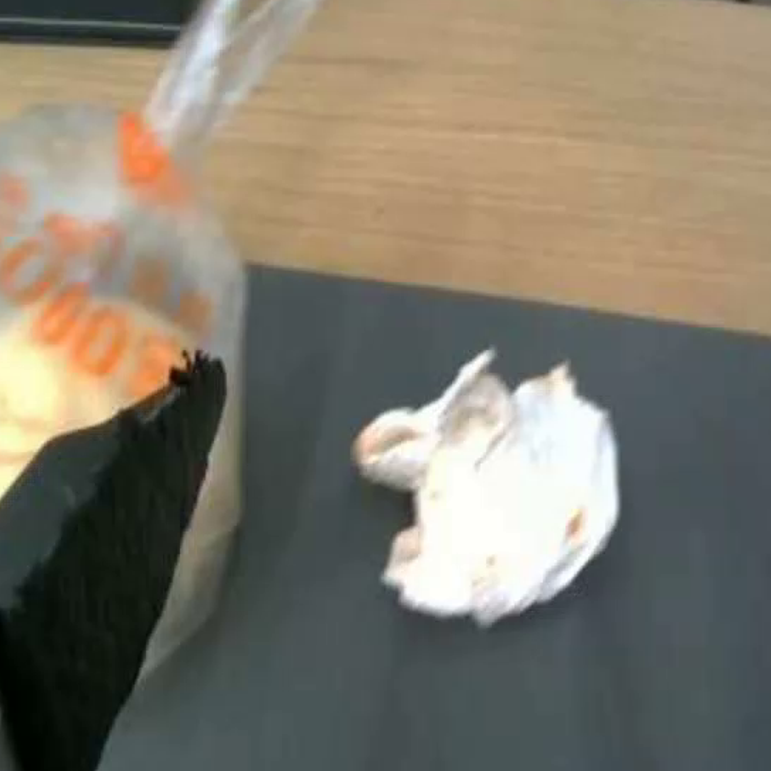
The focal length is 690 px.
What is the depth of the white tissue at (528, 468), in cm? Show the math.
Actual size ≈ 6.2 cm
Endpoints: (392, 551), (609, 419)
Size in pixels = sqrt((609 - 392)^2 + (551 - 419)^2) = 254 px
Distance = focal length * actual size / size in pixels = 690 * 6.2 / 254 = 16.8 cm
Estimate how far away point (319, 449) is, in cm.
20.8
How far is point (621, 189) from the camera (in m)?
0.309
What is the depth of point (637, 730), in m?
0.170
